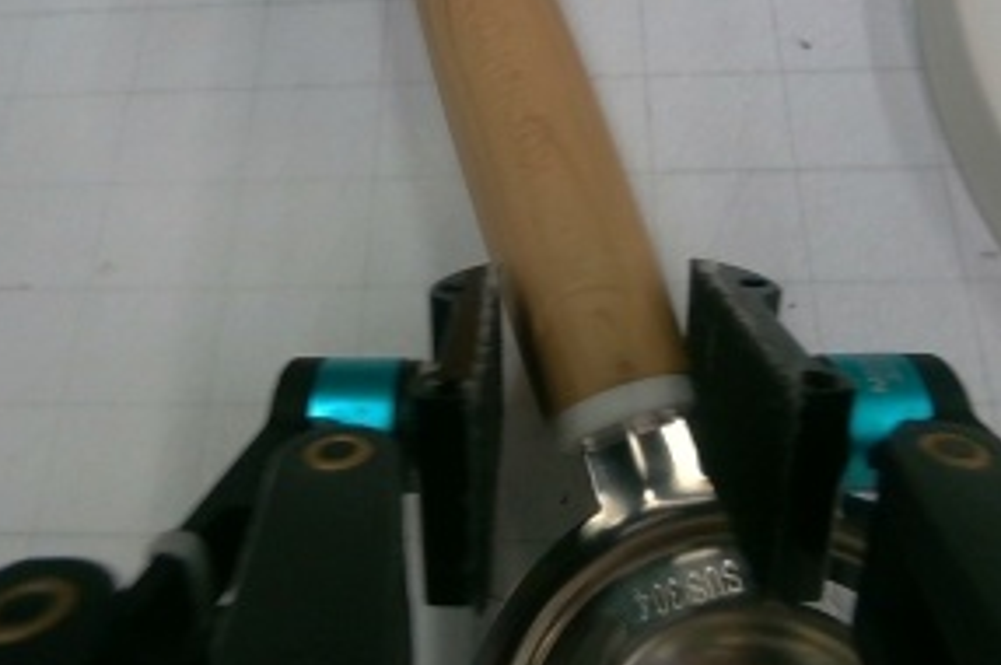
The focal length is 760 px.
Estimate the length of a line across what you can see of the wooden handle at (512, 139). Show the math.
Actual span: about 2.3 cm
Opposite edges: (460, 157), (600, 110)
Span in pixels = sqrt((600 - 460)^2 + (157 - 110)^2) = 148 px
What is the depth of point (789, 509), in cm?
6.8
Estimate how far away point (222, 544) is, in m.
0.065
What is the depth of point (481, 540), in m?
0.073
